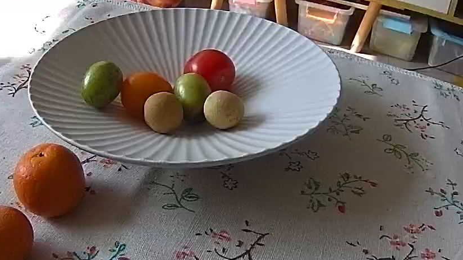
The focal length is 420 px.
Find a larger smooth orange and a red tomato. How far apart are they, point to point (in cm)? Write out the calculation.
Larger smooth orange: pixel (143, 84), depth ≈ 27.2 cm
Red tomato: pixel (211, 64), depth ≈ 29.4 cm
Difference across the image ≈ 4.8 cm
Depth difference = 29.4 − 27.2 = 2.2 cm
Total distance = √(difference across the image² + depth difference²) = √(4.8² + 2.2²) = 5.3 cm
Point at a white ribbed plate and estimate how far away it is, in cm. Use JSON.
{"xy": [287, 82], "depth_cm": 29.6}
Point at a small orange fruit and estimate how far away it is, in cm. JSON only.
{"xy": [49, 180], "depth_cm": 20.3}
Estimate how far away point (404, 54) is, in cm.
115.7
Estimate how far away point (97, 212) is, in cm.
22.4
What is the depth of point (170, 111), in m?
0.255
